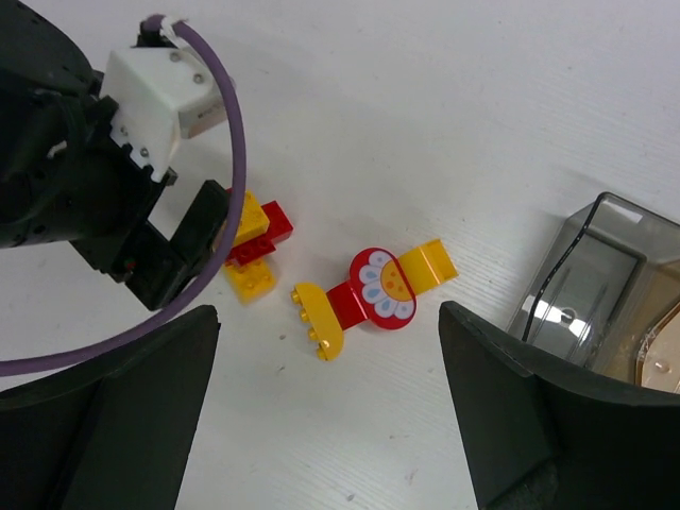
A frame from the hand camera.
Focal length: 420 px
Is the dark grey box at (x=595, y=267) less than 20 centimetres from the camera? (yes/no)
no
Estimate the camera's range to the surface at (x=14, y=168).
16.7 centimetres
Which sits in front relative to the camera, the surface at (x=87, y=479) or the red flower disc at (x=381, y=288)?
the surface at (x=87, y=479)
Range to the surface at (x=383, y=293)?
30.8 centimetres
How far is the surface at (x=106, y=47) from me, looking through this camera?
42.6 centimetres
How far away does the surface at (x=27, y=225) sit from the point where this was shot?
20.4 centimetres
